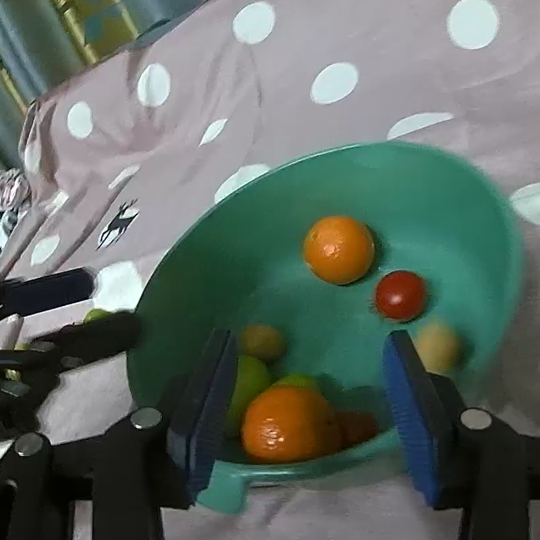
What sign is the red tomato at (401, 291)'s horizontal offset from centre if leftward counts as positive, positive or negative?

negative

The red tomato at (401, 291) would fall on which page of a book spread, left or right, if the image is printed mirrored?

left

